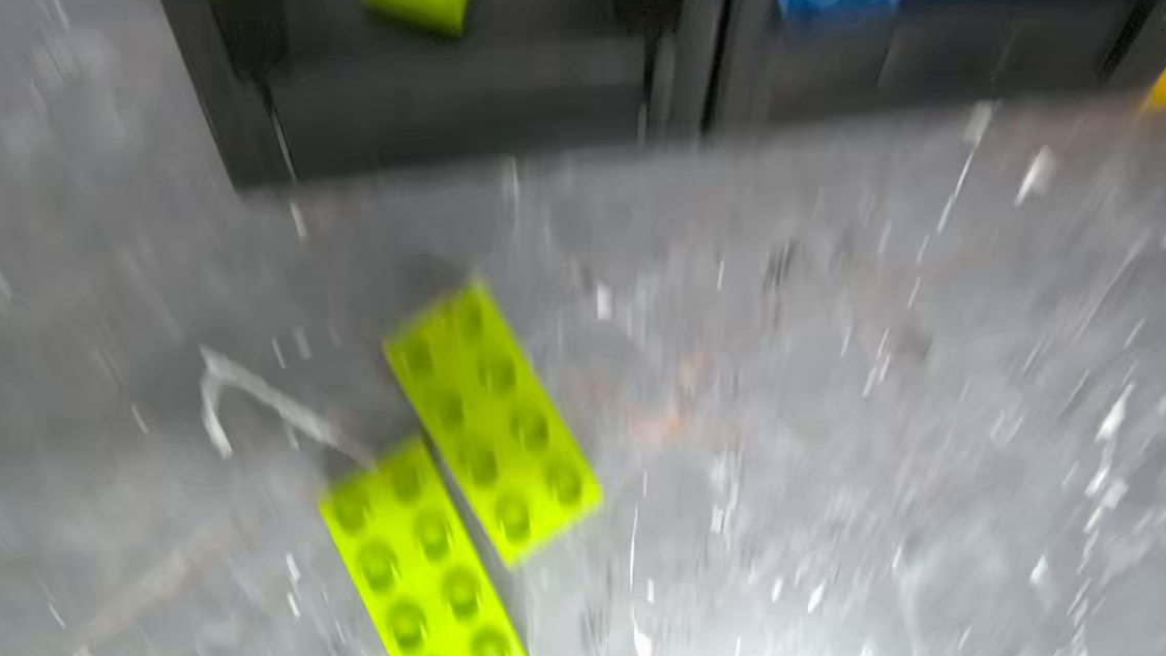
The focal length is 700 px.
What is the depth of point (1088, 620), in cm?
20.7
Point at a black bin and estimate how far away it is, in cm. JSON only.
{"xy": [331, 89], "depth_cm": 16.5}
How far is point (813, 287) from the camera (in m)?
0.211
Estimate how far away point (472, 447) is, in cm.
18.6
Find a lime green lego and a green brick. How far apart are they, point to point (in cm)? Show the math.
Lime green lego: pixel (483, 405), depth ≈ 18.7 cm
Green brick: pixel (455, 650), depth ≈ 18.3 cm
Offset in the image plane ≈ 6.0 cm
Depth offset = 18.7 - 18.3 = 0.4 cm
Distance = √(offset in the image plane² + depth offset²) = √(6.0² + 0.4²) = 6.0 cm
